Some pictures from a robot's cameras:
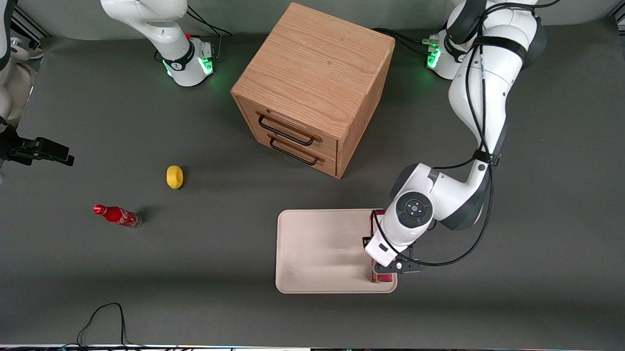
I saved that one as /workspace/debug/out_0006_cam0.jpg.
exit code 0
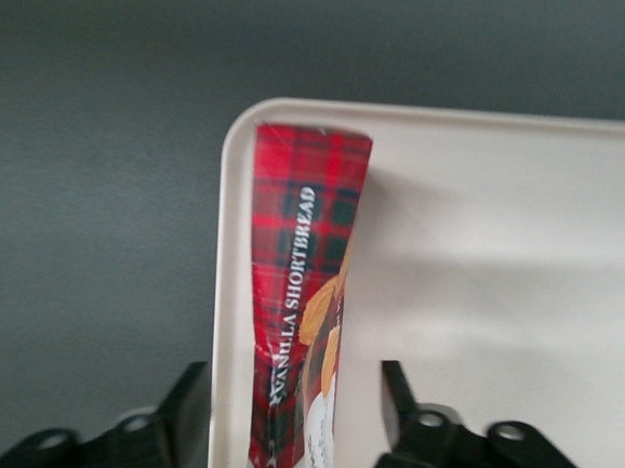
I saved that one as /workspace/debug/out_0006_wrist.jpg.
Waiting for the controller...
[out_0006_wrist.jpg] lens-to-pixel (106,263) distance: 25 cm.
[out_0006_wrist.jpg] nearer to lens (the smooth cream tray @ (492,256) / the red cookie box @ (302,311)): The red cookie box.
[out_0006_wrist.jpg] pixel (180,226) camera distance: 24 cm.
